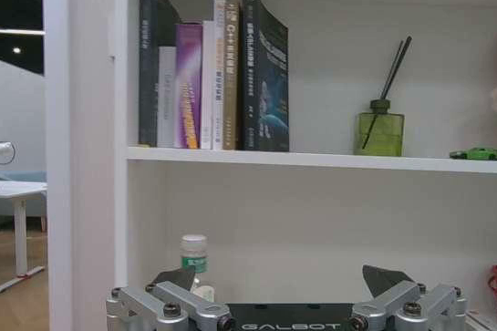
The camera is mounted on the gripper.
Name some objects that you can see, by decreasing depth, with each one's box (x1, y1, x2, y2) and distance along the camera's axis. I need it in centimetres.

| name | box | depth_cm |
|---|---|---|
| green glass diffuser bottle | [354, 98, 404, 157] | 73.3 |
| book | [157, 47, 176, 147] | 59.2 |
| book | [200, 21, 216, 150] | 58.0 |
| book | [175, 24, 202, 149] | 57.9 |
| white bottle | [181, 234, 215, 302] | 57.3 |

